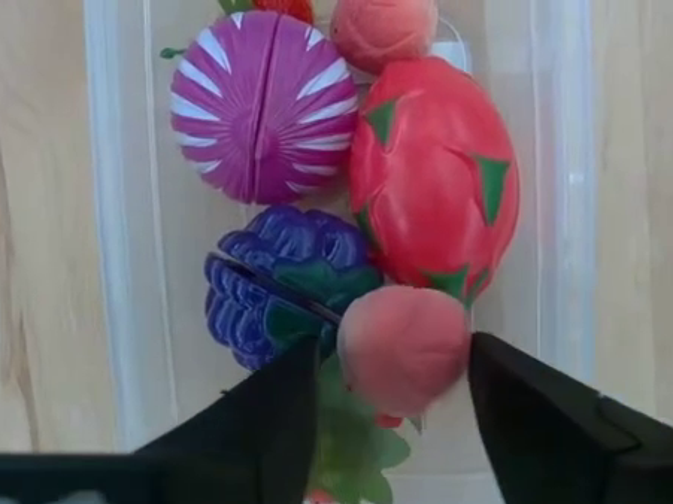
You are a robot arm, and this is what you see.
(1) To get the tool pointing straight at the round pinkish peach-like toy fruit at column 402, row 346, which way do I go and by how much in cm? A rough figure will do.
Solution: right: 0cm, up: 1cm
